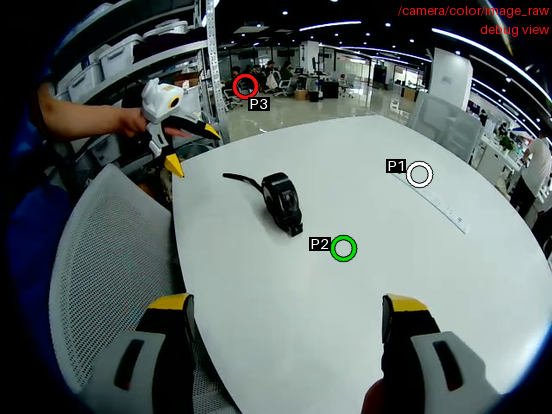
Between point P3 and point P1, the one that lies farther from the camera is point P3.
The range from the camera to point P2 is 0.3 meters.
